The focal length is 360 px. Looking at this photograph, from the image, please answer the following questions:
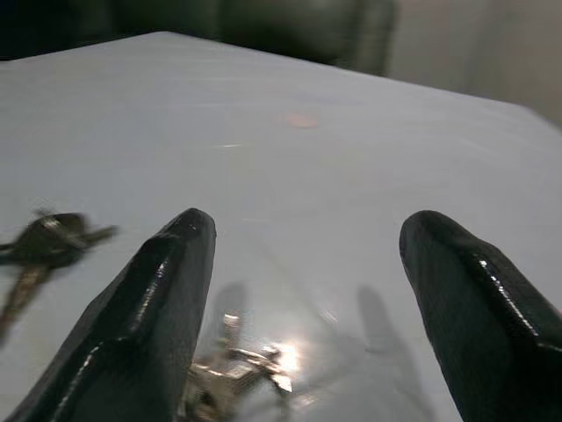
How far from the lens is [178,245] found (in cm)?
7.6

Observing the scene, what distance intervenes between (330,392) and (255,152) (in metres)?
0.209

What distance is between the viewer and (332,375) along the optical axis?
13.6cm

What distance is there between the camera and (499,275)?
0.066m

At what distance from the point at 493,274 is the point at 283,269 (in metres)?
0.124

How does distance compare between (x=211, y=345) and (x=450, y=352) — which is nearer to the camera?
(x=450, y=352)

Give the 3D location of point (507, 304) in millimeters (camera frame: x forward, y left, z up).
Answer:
(61, -39, -17)

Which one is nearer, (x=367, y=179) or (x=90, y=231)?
(x=90, y=231)

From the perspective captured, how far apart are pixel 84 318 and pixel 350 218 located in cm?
19.0

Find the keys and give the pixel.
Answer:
(43, 243)

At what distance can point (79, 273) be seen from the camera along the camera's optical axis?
0.158 metres

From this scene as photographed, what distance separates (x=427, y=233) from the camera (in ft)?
0.292

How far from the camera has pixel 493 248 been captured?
0.242 feet

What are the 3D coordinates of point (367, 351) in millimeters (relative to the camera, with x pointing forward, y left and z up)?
(148, -36, -60)

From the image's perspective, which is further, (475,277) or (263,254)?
(263,254)

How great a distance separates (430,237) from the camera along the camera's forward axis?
0.086 m

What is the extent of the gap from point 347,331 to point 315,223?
0.080 meters

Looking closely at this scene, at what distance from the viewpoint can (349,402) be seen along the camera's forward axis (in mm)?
128
